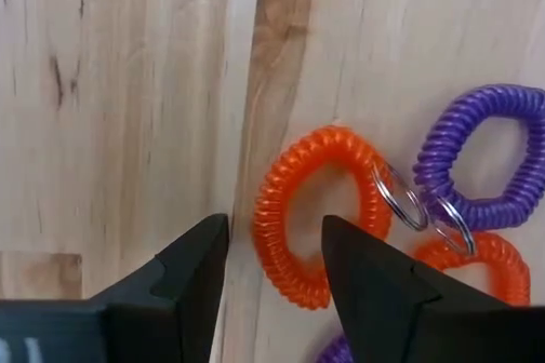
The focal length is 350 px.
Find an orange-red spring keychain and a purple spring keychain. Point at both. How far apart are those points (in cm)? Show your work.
Orange-red spring keychain: pixel (333, 146), depth ≈ 10.1 cm
Purple spring keychain: pixel (520, 103), depth ≈ 10.5 cm
Offset across the image ≈ 5.9 cm
Depth offset = 10.5 − 10.1 = 0.4 cm
Total distance = √(offset across the image² + depth offset²) = √(5.9² + 0.4²) = 5.9 cm
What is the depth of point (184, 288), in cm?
6.1
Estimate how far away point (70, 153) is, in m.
0.099
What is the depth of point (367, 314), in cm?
7.7
